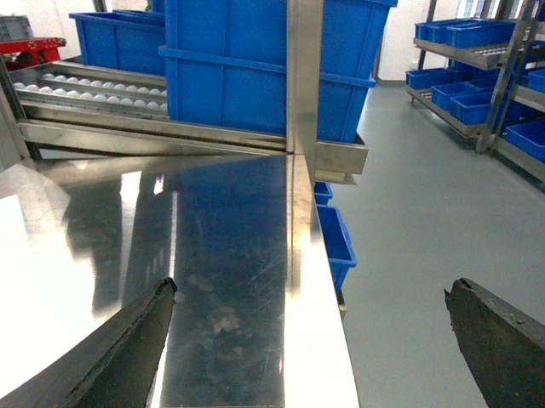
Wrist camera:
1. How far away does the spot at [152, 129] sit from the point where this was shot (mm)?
773
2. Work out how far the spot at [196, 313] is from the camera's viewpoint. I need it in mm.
362
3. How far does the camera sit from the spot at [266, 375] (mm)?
300
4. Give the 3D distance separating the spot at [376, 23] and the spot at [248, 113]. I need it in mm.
333
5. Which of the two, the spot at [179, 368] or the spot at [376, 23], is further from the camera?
spot at [376, 23]
